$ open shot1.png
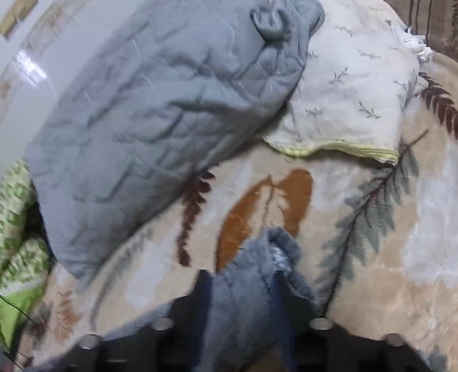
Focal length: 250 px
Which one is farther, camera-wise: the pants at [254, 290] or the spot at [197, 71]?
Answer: the spot at [197, 71]
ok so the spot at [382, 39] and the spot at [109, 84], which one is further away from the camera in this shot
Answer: the spot at [109, 84]
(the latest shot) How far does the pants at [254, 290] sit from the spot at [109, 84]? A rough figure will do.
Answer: 40 centimetres
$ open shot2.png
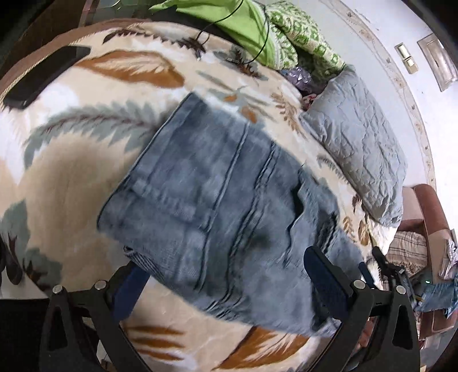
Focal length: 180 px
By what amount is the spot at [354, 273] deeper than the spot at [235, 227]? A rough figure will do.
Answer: 13 centimetres
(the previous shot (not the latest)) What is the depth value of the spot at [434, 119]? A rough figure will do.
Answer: 20 centimetres
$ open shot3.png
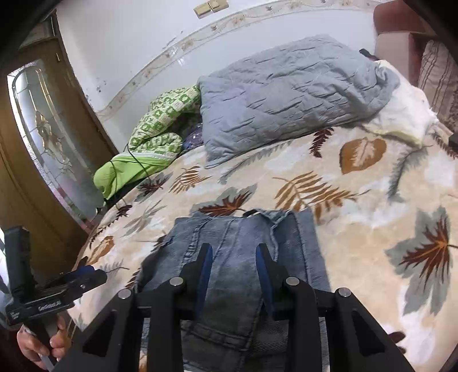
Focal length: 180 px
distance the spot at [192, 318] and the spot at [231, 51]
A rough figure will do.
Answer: 98 centimetres
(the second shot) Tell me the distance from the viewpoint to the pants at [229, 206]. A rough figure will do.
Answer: 13 centimetres
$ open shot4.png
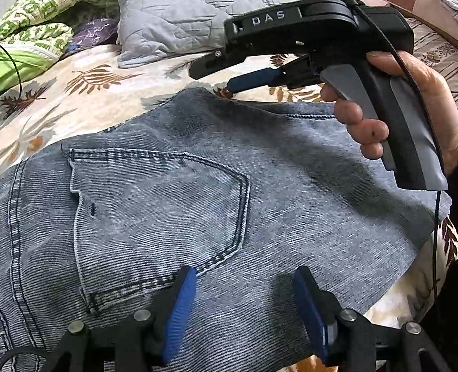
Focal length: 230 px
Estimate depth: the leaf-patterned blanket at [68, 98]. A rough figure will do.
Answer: 29 centimetres
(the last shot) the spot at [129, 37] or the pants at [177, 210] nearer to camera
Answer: the pants at [177, 210]
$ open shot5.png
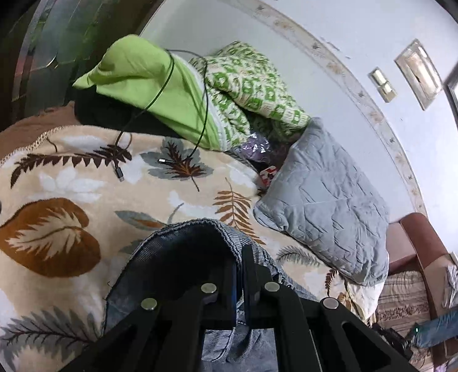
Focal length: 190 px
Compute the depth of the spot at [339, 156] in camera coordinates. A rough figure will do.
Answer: 55 centimetres
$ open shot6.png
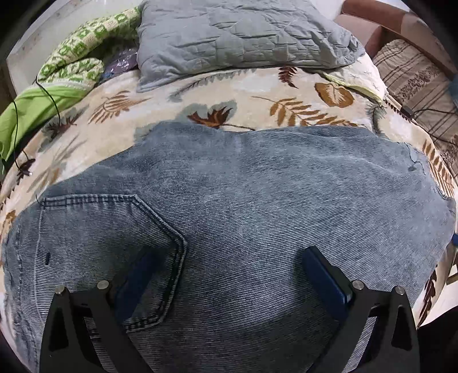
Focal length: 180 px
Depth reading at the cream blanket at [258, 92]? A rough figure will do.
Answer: 27 centimetres
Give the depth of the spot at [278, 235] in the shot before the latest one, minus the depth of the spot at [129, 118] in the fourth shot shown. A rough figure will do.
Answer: 24 centimetres
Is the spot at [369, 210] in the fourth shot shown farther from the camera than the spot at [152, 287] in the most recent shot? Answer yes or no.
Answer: yes
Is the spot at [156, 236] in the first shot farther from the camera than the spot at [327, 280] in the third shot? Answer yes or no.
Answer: yes
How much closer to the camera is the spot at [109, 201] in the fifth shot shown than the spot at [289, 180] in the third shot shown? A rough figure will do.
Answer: 8 centimetres
